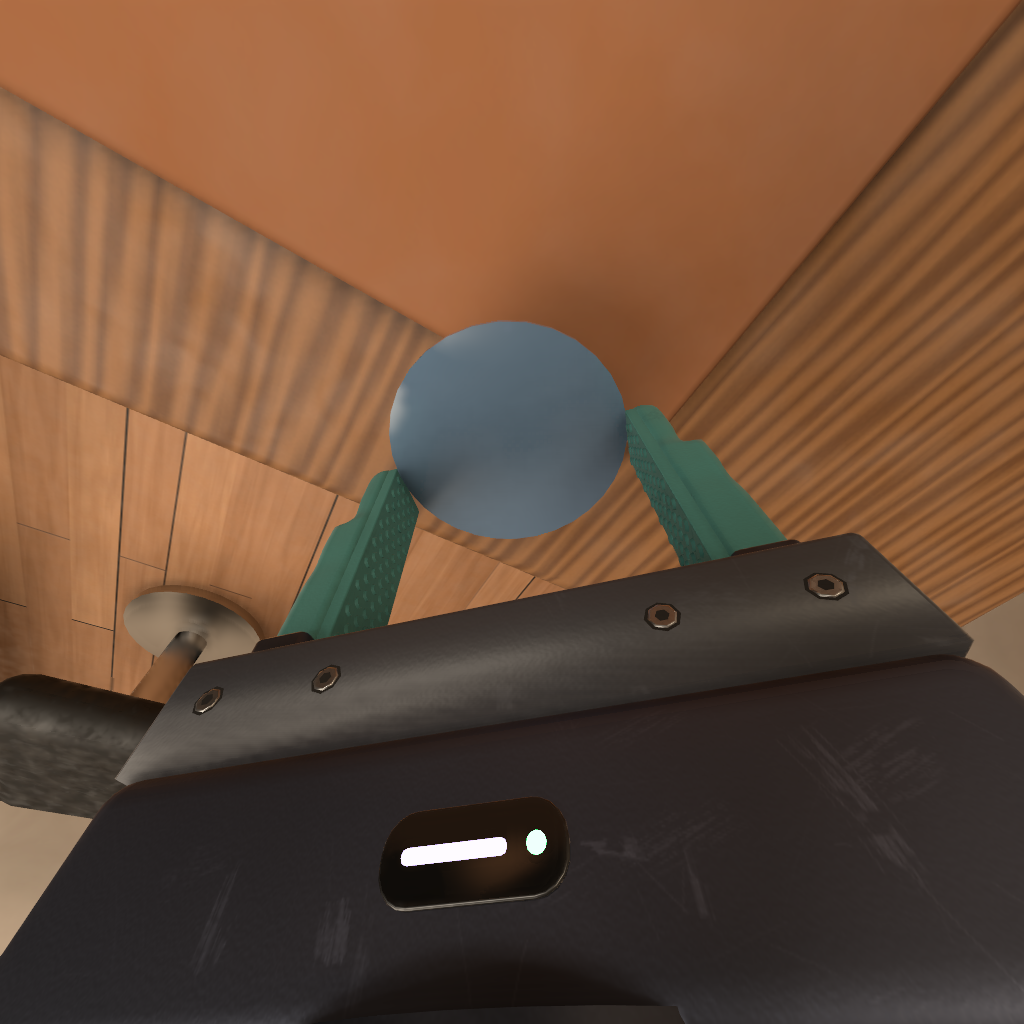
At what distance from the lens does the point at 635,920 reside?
3.5cm

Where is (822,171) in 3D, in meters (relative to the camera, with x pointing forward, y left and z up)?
(0.144, -0.104, 0.115)

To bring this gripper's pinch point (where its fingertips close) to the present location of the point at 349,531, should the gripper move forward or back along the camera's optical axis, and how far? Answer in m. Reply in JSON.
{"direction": "back", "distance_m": 0.029}

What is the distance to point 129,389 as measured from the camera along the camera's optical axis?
7.74 inches

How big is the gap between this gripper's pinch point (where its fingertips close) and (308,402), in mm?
114

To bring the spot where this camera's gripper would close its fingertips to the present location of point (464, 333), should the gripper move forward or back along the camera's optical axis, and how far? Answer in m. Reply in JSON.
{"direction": "back", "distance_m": 0.027}

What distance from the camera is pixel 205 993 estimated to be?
0.039 metres

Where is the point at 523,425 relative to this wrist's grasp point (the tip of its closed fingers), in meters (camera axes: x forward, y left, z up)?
(-0.010, -0.003, 0.012)

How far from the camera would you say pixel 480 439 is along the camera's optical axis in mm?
144

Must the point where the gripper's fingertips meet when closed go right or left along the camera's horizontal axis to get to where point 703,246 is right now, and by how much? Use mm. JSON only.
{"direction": "right", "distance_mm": 69}

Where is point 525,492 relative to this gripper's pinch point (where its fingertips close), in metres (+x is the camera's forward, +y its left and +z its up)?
(0.005, -0.004, -0.010)

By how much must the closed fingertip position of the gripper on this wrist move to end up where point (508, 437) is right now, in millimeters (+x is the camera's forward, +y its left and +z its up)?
(-8, 2, 8)

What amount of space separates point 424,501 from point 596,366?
0.249 feet

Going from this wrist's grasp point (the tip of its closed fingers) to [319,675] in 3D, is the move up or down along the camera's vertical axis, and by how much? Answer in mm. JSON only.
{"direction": "down", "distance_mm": 42}

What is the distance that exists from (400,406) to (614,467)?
0.075 meters

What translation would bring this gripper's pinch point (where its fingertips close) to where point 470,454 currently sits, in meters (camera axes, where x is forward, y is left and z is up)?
(-0.004, 0.015, 0.003)

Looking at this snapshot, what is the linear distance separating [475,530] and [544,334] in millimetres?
76

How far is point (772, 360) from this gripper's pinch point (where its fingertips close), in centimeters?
13.3

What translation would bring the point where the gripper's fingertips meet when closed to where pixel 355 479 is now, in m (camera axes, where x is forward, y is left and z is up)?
(0.074, 0.083, 0.000)

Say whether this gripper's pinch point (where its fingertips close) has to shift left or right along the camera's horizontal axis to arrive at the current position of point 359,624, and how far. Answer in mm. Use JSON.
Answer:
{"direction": "left", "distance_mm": 37}
